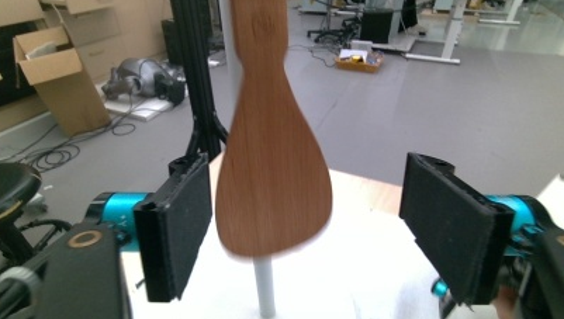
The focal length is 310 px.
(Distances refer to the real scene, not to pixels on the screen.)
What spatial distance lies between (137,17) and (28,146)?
1.442 meters

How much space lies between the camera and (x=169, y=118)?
2.111 meters

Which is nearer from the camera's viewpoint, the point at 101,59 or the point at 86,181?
the point at 86,181

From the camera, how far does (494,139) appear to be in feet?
5.860

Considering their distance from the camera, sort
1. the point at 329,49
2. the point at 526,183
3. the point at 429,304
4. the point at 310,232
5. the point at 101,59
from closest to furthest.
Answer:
the point at 310,232, the point at 429,304, the point at 526,183, the point at 101,59, the point at 329,49

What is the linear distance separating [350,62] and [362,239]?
8.275ft

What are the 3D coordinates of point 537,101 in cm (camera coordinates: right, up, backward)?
(181.3, 40.9, -217.4)

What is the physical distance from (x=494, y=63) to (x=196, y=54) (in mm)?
2848

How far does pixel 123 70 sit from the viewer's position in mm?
2224

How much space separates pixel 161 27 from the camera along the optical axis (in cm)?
289.7

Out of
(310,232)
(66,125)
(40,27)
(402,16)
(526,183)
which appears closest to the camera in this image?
(310,232)

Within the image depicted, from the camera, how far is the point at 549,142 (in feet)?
5.772

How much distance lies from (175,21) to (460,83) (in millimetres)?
2262

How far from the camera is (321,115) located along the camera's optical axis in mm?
2064

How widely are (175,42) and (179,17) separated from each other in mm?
1911

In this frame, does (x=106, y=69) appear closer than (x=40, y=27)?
No

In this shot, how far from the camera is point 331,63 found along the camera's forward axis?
2.901 metres

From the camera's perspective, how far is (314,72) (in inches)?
107.47

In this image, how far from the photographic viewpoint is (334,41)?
138.13 inches

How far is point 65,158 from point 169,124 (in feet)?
2.067

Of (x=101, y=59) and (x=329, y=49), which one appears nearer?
(x=101, y=59)

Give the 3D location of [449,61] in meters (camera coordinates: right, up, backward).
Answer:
(1.573, 0.927, -2.876)

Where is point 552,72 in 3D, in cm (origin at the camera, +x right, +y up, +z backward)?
(230.6, 74.6, -262.6)
